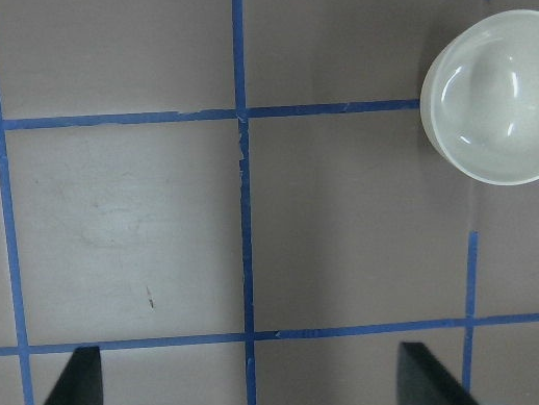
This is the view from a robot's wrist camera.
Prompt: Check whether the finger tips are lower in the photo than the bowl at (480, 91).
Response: yes

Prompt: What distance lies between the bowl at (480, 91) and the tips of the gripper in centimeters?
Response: 44.1 cm

